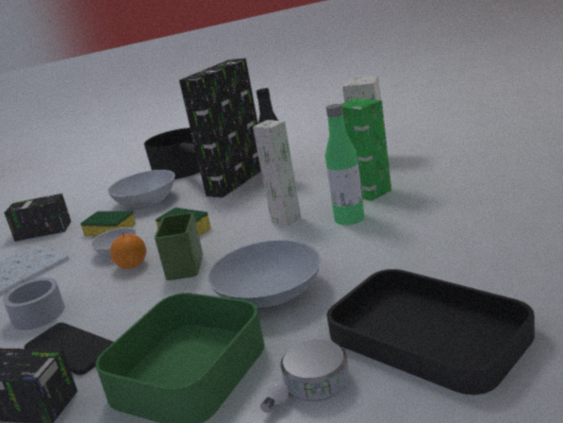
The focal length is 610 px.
Determine the distance from the phone at pixel (74,346) to pixel (2,292). Answer in centimetres. Roughly is fine. Tell me briefly.
Straight line: 32 centimeters.
If I'm looking through this camera, how far away is the bin at pixel (179,247), in centimetres? Roughly is fine. Tell me briefly.
Approximately 108 centimeters.
How far away does pixel (206,386) sit from the point where this was shot, in centimetres? Roughly is fine. Tell me briefly.
It's roughly 74 centimeters from the lens.
From where the camera is, is the box at pixel (223,125) the more distant one compared to the phone at pixel (74,346)? True or false?
true
For this image, determine the depth of pixel (415,222). Answer in centimetres. Roughly is fine. Tell me briefly.
Around 116 centimeters.
